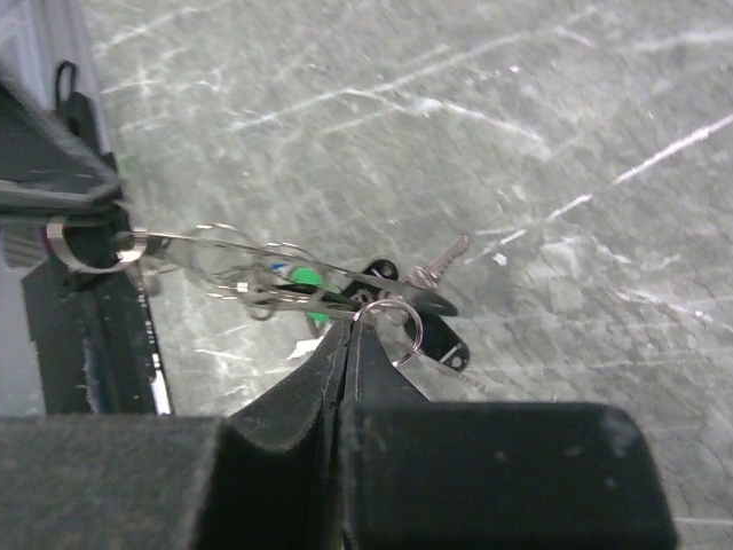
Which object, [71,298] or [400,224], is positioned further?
[71,298]

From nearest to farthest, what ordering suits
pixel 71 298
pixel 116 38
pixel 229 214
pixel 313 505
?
pixel 313 505 < pixel 229 214 < pixel 71 298 < pixel 116 38

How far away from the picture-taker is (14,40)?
0.567 metres

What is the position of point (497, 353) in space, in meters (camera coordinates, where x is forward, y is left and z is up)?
(0.285, -0.076, -0.045)

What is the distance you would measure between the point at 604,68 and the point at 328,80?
19.3cm

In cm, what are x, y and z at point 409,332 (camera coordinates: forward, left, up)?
(30.8, -2.7, -3.6)

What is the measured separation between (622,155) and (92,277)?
40.9 cm

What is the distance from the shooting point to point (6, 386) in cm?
43.5

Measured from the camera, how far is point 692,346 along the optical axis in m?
0.249

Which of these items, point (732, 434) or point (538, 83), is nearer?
point (732, 434)

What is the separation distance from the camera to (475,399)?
0.934 feet

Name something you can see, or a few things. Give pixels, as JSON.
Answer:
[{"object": "small split ring", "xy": [389, 328]}, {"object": "green tag", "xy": [306, 277]}]

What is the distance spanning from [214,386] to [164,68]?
0.979ft

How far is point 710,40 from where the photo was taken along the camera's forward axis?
0.278 meters

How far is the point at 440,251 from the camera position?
1.027 feet

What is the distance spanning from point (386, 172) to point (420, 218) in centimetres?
4.4

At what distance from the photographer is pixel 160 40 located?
0.468 m

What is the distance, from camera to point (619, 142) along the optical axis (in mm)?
285
